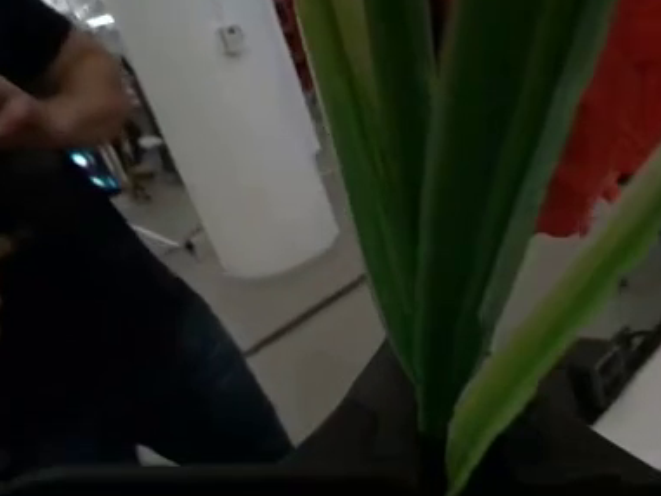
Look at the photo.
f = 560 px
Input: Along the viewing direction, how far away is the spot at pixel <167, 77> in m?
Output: 2.49 meters
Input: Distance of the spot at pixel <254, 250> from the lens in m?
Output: 2.94 meters
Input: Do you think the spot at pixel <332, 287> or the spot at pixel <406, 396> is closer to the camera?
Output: the spot at pixel <406, 396>
